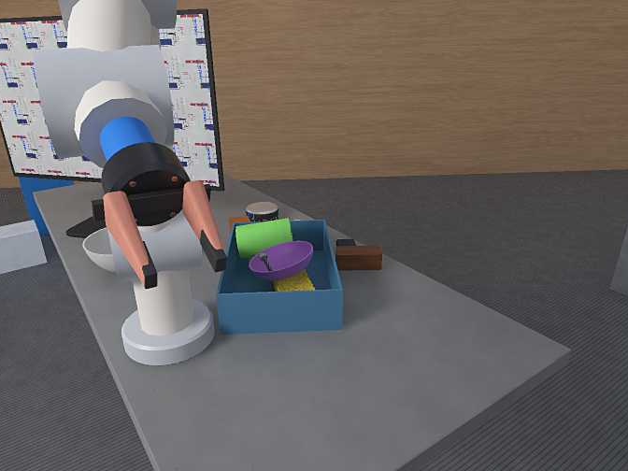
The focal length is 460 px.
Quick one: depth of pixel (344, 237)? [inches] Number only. 43.0
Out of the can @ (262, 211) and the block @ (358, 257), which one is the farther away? can
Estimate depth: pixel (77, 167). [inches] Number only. 44.1
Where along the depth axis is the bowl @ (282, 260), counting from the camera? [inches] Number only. 35.1
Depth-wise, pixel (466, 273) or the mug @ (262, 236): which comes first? mug @ (262, 236)
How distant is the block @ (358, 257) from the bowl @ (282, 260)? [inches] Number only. 6.1
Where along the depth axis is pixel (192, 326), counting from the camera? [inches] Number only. 27.8
